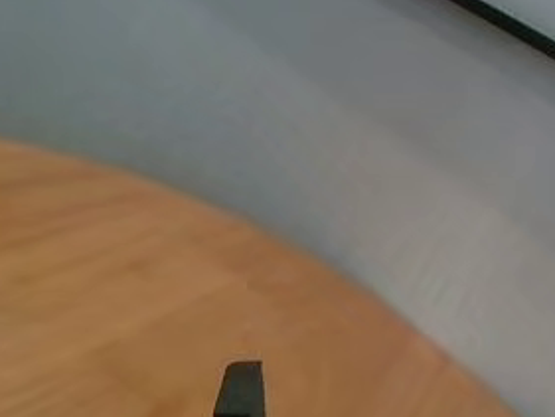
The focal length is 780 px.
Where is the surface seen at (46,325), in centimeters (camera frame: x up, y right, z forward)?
(-6.0, -11.9, 42.5)

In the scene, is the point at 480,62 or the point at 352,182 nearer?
the point at 480,62

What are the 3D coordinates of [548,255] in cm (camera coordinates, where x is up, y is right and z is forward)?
(-3.5, 20.1, 56.1)

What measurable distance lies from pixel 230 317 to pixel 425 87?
9.72 inches

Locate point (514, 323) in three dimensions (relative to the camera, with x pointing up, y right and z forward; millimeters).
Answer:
(-87, 180, 578)

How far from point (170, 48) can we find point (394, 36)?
9.90 inches

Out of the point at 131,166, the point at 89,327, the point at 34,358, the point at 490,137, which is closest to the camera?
the point at 34,358

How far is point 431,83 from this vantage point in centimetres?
61.6

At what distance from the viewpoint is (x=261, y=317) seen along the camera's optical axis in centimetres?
53.6

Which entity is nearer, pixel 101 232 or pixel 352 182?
pixel 101 232

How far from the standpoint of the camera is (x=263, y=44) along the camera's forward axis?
2.352ft

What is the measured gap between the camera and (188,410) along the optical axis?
41.4 cm

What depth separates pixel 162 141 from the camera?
0.80 meters

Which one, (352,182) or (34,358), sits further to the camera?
(352,182)

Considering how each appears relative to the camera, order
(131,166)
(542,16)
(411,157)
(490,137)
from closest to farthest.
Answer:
(542,16) < (490,137) < (411,157) < (131,166)

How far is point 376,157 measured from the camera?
648mm

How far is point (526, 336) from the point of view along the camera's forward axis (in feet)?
1.88

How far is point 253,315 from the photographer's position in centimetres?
53.0

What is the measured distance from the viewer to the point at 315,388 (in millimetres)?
483

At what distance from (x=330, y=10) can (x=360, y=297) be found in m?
0.25

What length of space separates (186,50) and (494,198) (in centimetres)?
34.8

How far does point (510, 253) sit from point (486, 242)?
0.02 metres

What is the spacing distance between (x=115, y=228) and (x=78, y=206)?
31 mm
